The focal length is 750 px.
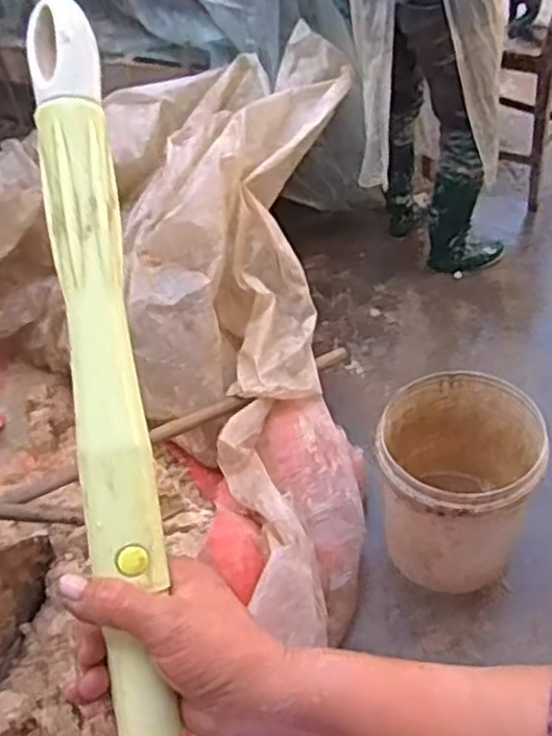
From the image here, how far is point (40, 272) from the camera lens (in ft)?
7.268

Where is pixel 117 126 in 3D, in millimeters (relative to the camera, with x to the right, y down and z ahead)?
(-423, -646, 2141)

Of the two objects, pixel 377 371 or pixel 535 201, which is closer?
pixel 377 371

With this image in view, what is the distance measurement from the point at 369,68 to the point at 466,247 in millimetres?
704

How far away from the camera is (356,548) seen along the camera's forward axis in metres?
1.526

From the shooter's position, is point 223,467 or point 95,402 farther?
point 223,467

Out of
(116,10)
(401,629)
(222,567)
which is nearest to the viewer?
(222,567)

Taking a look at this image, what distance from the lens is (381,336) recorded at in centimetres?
225.8

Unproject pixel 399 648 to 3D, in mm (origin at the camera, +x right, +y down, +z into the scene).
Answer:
(252, 575, 1483)

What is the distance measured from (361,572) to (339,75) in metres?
1.408

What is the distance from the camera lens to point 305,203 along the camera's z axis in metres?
2.500

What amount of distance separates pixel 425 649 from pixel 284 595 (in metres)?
0.413

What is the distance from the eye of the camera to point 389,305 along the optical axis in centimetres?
234.6

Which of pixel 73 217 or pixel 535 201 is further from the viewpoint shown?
pixel 535 201

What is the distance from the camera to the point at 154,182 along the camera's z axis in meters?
1.865

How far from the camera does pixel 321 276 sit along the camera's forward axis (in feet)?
7.850

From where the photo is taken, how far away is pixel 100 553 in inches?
13.88

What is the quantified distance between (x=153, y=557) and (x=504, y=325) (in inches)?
81.88

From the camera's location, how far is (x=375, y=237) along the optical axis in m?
2.616

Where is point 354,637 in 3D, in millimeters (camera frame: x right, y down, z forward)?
(162, 556, 1502)

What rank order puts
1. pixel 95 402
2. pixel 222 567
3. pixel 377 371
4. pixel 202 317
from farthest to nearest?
pixel 377 371, pixel 202 317, pixel 222 567, pixel 95 402

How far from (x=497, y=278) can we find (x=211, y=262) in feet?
3.563

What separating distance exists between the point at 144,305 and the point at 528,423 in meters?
0.844
